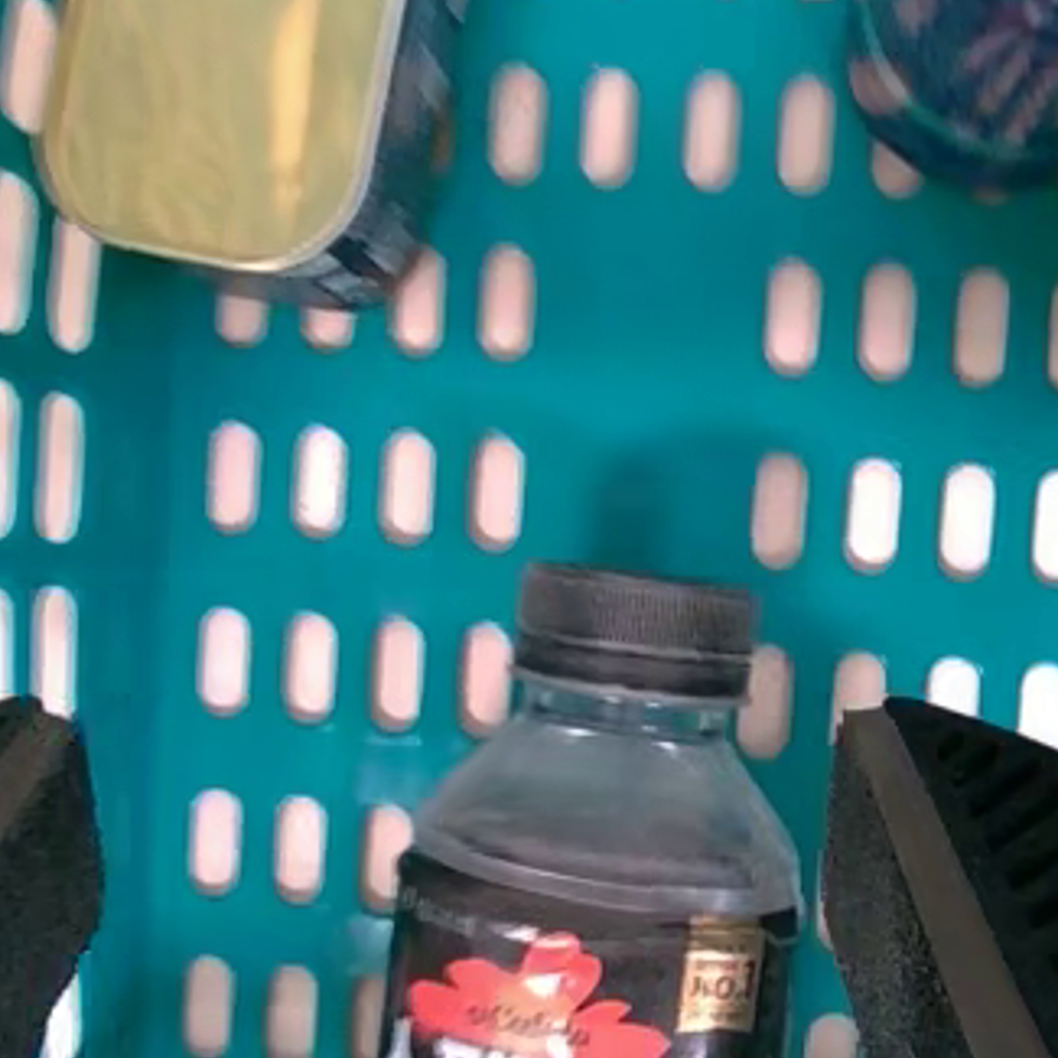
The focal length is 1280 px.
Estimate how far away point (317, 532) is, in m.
0.256
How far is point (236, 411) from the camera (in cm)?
25.5
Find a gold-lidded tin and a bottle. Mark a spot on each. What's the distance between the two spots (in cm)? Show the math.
Gold-lidded tin: at (262, 8), depth ≈ 20.3 cm
Bottle: at (600, 870), depth ≈ 18.9 cm
Offset across the image ≈ 14.6 cm
Depth offset = 20.3 − 18.9 = 1.4 cm
Straight-line distance = √(offset across the image² + depth offset²) = √(14.6² + 1.4²) = 14.7 cm
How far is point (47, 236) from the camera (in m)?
0.215
